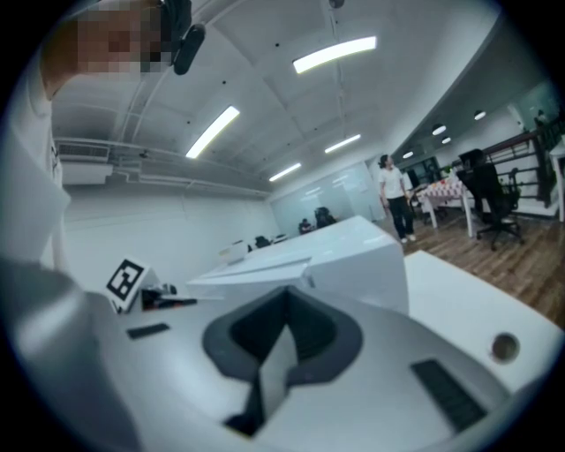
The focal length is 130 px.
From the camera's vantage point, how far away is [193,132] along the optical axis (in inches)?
91.97

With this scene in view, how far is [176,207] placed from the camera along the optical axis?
2.681 m

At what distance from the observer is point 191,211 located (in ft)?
9.863

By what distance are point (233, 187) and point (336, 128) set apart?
3964mm

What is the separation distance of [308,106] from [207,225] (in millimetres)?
4218

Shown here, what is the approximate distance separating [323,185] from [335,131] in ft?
6.908

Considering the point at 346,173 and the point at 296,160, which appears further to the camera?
the point at 296,160

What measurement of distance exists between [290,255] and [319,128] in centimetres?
516.1

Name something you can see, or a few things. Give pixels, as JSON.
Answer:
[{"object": "person", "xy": [395, 199]}]

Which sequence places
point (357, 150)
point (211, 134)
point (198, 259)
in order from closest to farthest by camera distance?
point (211, 134), point (198, 259), point (357, 150)

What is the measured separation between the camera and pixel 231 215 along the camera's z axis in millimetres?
4153

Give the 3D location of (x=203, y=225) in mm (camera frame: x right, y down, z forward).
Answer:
(-2168, 74, 3198)

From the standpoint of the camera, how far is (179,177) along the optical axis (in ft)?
8.021

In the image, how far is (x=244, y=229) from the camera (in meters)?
4.473

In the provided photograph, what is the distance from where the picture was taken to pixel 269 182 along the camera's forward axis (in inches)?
244.61

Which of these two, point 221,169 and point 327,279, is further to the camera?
point 221,169

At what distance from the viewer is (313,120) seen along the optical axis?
3540 mm

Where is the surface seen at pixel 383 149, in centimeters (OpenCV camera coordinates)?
(372.6, -279.0, 404.1)
